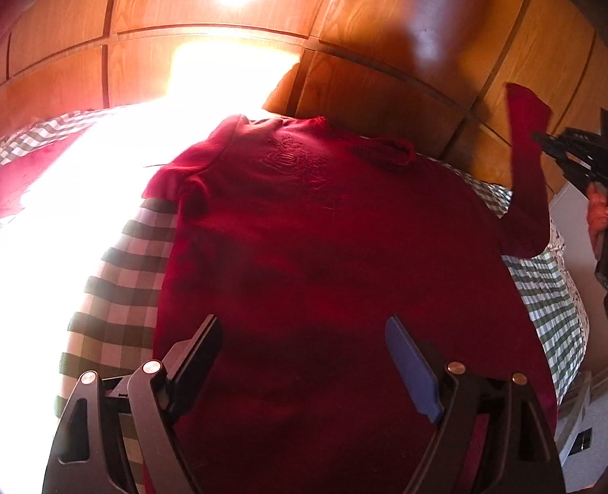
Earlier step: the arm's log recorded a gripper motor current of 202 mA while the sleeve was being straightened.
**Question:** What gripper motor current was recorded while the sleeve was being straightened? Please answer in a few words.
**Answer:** 202 mA

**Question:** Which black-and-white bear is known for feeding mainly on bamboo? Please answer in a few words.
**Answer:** The giant panda

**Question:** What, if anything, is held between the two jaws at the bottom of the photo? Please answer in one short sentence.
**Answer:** Nothing is held between those jaws, which are open.

**Question:** camera to the green-and-white checked bed cover at pixel (120, 275) distance pls
I need it in millimeters. Format: JSON
**Answer:** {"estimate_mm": 151}

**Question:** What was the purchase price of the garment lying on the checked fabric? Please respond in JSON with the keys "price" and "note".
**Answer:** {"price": null, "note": "The purchase price cannot be determined from the photo."}

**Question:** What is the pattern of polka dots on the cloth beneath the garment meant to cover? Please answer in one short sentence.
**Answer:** The cloth beneath the garment has a checked pattern rather than polka dots, and what it is meant to cover cannot be confirmed.

**Question:** How much farther into the scene does the surface at (331, 344) lie than the surface at (279, 428)? I need it in millimeters. Format: JSON
**Answer:** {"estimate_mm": 41}

